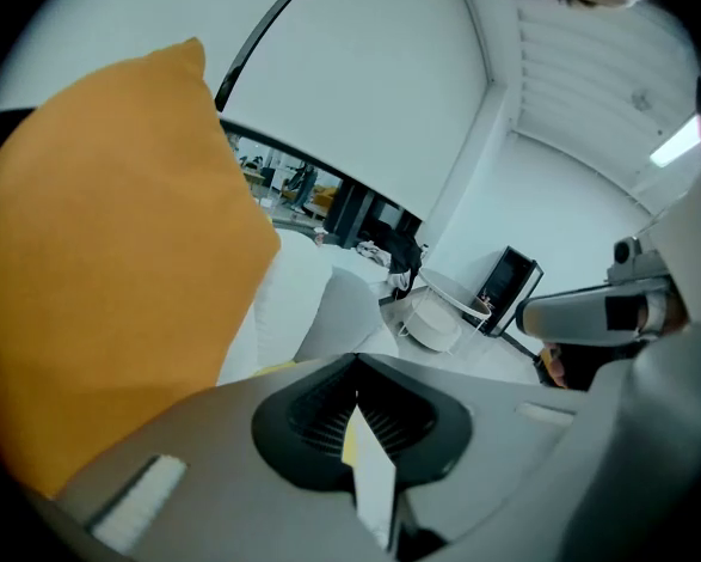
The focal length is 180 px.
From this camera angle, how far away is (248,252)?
255mm

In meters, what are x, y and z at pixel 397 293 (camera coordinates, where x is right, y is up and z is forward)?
(0.407, -0.113, 1.550)

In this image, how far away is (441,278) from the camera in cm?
139.6

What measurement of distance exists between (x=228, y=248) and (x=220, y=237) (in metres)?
0.021

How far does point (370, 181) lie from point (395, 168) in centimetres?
21.3

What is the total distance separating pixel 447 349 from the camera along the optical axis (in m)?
1.209

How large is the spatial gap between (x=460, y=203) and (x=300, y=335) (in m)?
1.693

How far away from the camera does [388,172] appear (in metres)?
0.902

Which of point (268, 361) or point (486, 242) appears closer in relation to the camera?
point (268, 361)

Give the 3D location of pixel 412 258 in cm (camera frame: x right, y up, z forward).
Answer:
(45.2, 15.9, 126.0)

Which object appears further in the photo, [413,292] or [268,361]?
[413,292]

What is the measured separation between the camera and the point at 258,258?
0.290 metres

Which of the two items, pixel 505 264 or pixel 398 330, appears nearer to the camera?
pixel 398 330

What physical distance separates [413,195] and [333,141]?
0.793 metres

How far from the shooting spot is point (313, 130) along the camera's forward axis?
21.07 inches

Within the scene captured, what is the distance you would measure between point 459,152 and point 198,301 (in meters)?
2.003

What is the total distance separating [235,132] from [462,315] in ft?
8.418

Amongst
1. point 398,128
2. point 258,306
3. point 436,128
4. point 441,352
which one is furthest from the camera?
point 441,352

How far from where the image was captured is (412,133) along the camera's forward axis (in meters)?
0.824

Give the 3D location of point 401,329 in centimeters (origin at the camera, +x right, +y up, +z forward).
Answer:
(35.5, -34.2, 121.5)

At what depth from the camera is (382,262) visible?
43.92 inches

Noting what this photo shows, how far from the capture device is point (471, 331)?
1.776 m

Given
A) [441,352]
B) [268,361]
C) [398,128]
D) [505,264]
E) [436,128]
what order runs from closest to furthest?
[268,361], [398,128], [436,128], [441,352], [505,264]
